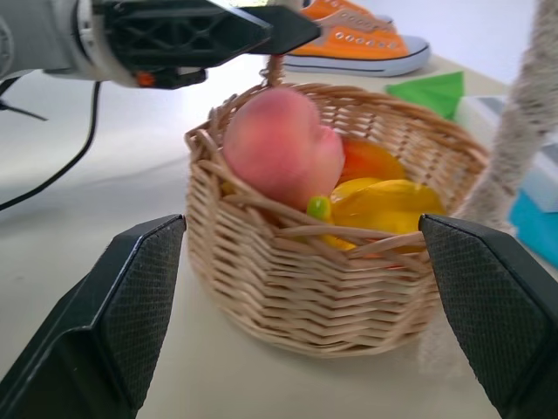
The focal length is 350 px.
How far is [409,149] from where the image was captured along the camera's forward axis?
0.914 feet

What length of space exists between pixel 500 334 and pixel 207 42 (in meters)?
0.144

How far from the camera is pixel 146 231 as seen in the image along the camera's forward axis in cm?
7.6

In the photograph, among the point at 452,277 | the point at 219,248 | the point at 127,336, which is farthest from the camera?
the point at 219,248

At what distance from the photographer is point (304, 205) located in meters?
0.182

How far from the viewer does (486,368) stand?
71mm

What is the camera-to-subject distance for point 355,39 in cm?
58.3

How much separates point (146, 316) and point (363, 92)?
0.859ft

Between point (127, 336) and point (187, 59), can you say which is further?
point (187, 59)

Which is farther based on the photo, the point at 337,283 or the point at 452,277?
the point at 337,283

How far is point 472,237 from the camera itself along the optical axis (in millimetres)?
76

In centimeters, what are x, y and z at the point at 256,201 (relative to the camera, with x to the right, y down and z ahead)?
(-0.8, -0.3, 15.9)

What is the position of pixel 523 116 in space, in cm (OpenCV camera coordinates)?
(8.8, -3.2, 12.0)

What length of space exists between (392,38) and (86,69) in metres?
0.545

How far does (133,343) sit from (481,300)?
0.234ft

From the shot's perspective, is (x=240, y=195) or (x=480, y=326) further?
(x=240, y=195)

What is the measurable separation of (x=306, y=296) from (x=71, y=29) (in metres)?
0.193

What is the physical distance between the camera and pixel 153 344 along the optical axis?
0.075 metres

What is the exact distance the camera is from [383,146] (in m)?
0.293

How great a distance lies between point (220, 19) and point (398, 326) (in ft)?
0.557

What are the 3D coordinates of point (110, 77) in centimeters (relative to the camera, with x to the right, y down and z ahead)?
(-9.5, -7.6, 19.7)

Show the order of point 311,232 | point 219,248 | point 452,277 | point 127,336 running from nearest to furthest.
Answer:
1. point 127,336
2. point 452,277
3. point 311,232
4. point 219,248

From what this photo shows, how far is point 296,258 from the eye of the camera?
15.9 centimetres
